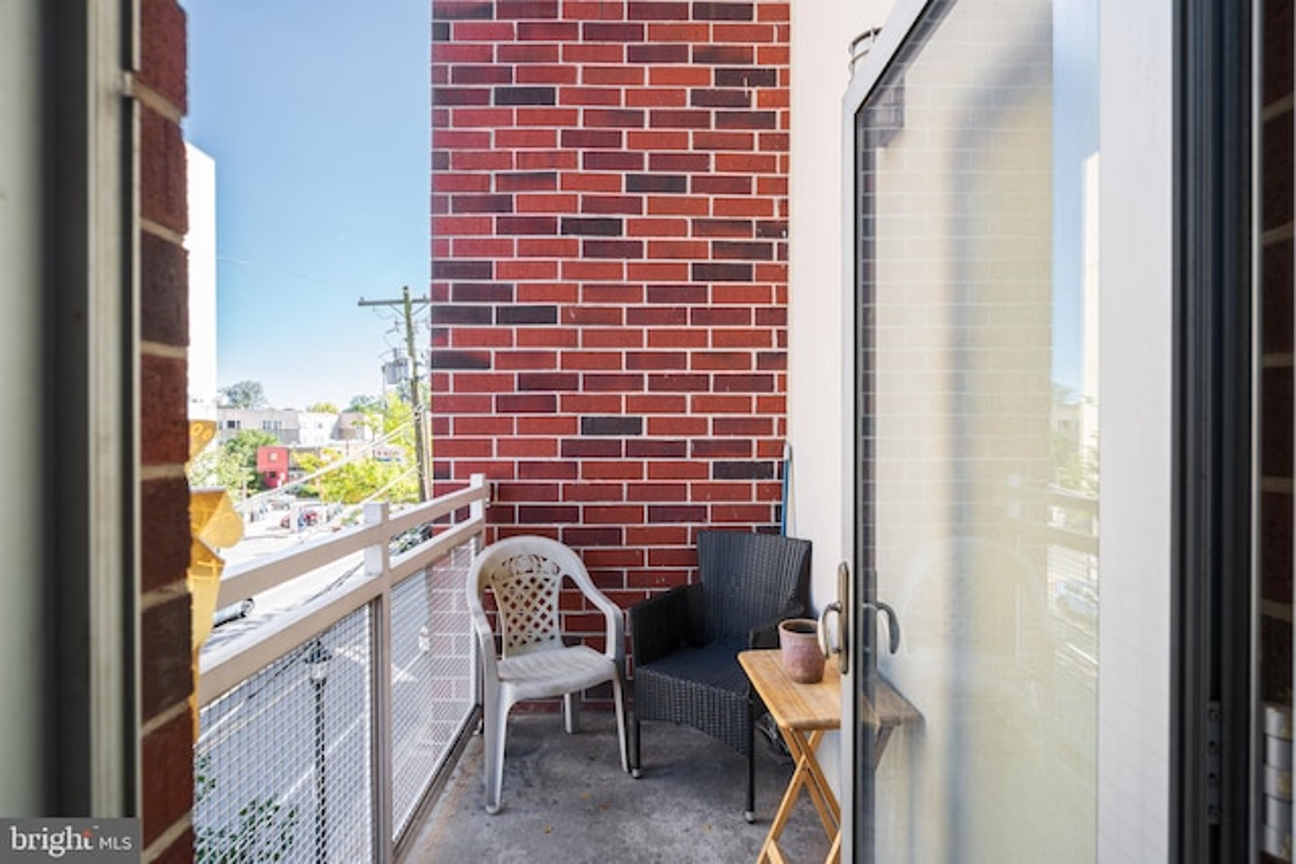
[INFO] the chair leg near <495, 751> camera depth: 2.19 metres
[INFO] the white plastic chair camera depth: 2.60 metres
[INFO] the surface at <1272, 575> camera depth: 0.79 metres
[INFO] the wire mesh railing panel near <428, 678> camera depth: 2.28 metres
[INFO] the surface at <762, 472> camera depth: 2.77 metres
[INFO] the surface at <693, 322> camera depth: 2.76 metres
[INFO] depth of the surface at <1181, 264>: 0.83 metres
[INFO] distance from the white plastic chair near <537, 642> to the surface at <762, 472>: 0.97 metres
